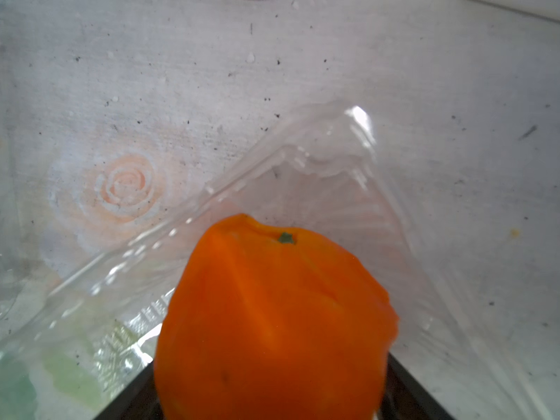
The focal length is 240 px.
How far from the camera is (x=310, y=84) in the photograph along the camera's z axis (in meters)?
0.14

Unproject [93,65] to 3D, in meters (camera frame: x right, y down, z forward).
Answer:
(-0.114, -0.082, 0.142)

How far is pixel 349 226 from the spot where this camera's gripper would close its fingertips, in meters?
0.07

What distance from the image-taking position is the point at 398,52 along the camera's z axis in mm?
140

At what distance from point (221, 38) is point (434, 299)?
0.18 metres

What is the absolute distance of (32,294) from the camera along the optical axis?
132 mm

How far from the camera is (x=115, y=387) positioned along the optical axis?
12.7cm

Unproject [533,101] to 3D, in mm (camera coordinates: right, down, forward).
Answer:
(138, -55, 136)

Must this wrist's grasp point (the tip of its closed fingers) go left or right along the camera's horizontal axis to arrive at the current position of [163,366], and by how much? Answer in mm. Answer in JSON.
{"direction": "left", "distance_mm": 32}

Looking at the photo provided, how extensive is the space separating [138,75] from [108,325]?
139mm

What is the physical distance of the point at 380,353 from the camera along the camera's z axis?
0.07 metres

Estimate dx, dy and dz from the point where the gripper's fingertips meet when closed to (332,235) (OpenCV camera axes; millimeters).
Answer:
(32, -40, 38)

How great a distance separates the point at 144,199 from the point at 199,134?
0.157 ft

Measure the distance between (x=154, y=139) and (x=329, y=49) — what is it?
0.372 feet

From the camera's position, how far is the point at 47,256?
0.438 feet

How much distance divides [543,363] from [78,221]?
0.27 m

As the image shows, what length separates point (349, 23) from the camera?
142 mm

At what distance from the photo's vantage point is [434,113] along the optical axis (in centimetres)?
13.7

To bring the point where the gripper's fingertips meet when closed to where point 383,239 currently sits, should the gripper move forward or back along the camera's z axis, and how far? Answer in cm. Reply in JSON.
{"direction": "forward", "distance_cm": 3.8}

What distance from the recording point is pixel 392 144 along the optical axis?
0.14 m

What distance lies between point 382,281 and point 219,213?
97mm

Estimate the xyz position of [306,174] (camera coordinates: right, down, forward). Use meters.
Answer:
(0.015, -0.018, 0.135)
